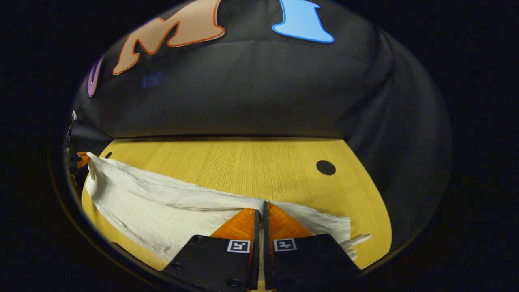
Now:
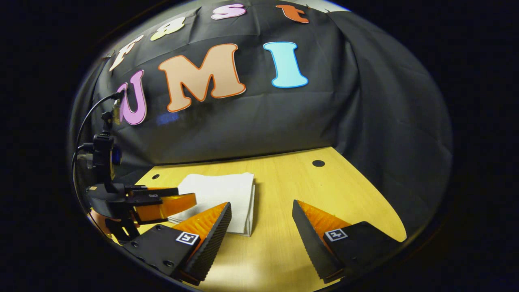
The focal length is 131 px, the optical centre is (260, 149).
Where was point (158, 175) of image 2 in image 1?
[110, 153]
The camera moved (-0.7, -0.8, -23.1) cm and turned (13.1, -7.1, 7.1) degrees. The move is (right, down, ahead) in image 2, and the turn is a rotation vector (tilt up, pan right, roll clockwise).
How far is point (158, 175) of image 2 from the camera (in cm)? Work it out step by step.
In image 1: (110, 153)
Lens distortion: too large to triangulate
Estimated depth ~ 56.4 cm
